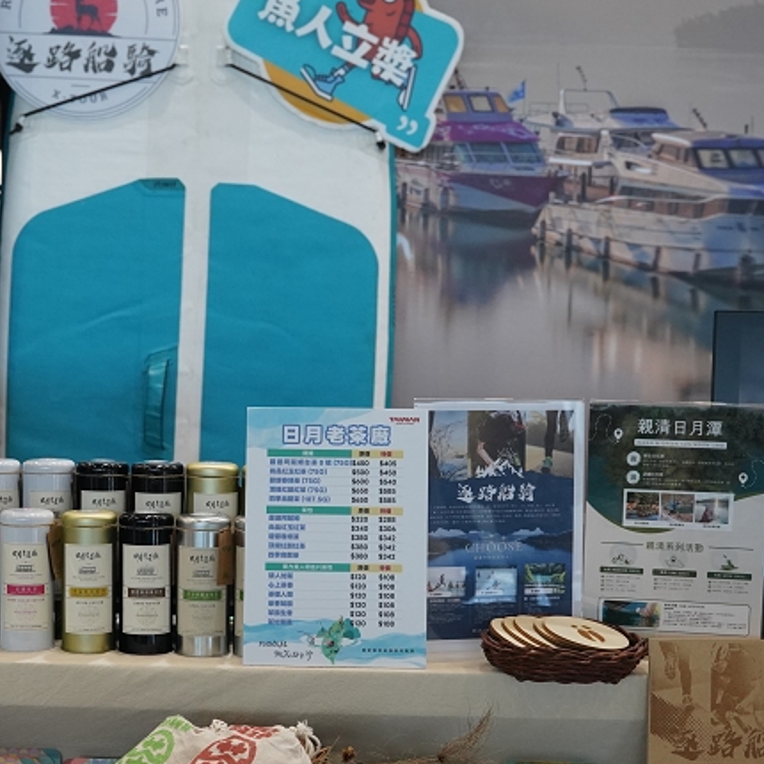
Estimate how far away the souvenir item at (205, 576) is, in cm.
200.1
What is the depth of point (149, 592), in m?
1.980
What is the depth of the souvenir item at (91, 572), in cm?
201.4
